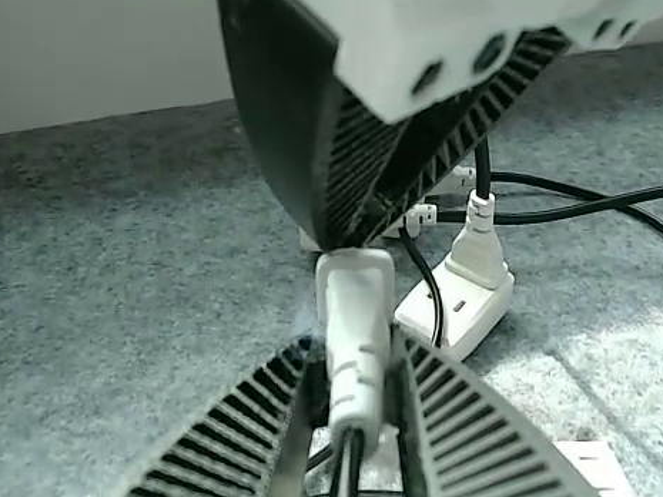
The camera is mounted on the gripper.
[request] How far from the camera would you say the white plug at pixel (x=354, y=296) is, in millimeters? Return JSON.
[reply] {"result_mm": 125}
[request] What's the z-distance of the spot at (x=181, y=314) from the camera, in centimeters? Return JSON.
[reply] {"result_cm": 30.5}
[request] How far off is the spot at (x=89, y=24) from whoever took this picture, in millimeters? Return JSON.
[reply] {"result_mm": 373}
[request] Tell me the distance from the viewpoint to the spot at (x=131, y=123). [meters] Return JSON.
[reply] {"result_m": 0.459}
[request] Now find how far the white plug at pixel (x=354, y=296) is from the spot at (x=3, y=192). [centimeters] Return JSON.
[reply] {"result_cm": 33.3}
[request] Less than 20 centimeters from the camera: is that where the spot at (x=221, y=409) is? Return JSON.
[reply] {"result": true}
